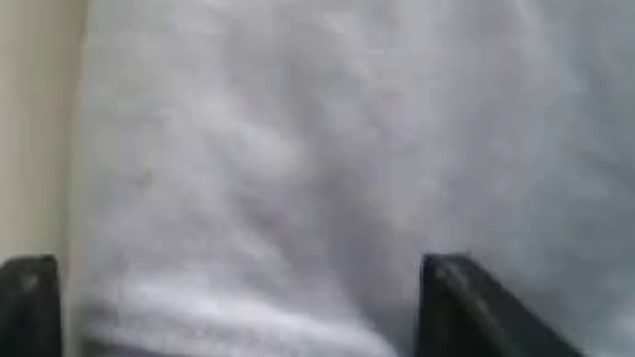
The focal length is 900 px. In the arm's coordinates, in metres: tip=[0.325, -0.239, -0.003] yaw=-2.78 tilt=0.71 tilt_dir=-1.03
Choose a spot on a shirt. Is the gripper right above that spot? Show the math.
Shirt: at (256, 350)
Where the gripper would land: (244, 322)
Gap right in the image ~ 0.002 m
Gap up in the image ~ -0.004 m
Image right, in the arm's axes = (cos(yaw), sin(yaw)) = (cos(-2.78), sin(-2.78)) = (-0.935, -0.354)
Image up, in the arm's axes = (-sin(yaw), cos(yaw)) = (0.354, -0.935)
Move = gap right * image right + gap up * image up = 0.002 * (-0.935, -0.354) + (-0.004) * (0.354, -0.935) = (-0.003, 0.003) m
Target = tip + move = (0.325, -0.239) + (-0.003, 0.003) = (0.322, -0.236) m
Distance to move = sqrt((-0.003)**2 + 0.003**2) = 0.004 m
Lined up (within 0.02 m)? 0.004 < 0.02, so yes
